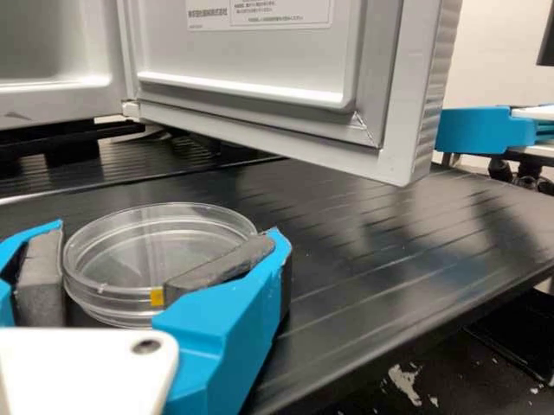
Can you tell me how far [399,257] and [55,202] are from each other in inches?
10.65

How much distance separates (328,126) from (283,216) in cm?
7.7

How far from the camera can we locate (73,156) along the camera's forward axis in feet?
1.46

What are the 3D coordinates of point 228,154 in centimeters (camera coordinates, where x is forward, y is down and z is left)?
(46.5, -6.1, 5.4)

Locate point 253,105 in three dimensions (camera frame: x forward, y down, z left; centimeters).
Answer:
(31.3, -8.0, 1.6)

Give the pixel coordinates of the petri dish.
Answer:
(131,260)

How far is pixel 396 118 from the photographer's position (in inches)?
9.02

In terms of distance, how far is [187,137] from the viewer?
537 millimetres

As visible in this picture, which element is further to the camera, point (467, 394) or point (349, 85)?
point (467, 394)

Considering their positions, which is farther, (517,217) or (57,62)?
(57,62)

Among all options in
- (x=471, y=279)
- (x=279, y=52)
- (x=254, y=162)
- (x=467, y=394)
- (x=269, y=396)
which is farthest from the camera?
(x=254, y=162)

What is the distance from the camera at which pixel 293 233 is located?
0.27 m

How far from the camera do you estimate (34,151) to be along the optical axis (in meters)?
0.40

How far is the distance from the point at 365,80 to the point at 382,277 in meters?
0.12

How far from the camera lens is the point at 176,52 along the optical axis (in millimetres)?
373

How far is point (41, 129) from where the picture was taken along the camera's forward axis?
422 mm

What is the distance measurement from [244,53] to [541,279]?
25.6 cm

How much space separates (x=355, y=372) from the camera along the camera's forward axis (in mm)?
162
